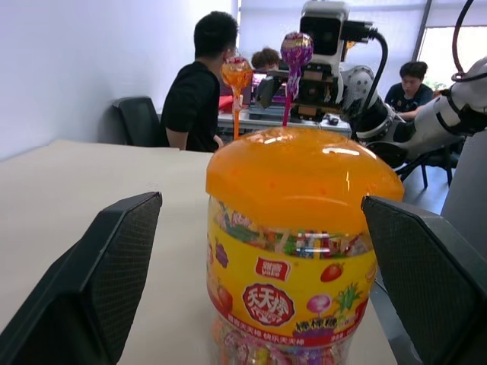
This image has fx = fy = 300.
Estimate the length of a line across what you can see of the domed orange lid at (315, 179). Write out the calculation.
True size: about 12.1 cm
Edge pixels: (207, 171), (402, 186)
Size in pixels = sqrt((402 - 207)^2 + (186 - 171)^2) = 196 px
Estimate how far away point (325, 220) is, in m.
0.159
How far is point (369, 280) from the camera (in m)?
0.192
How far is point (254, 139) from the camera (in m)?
0.209
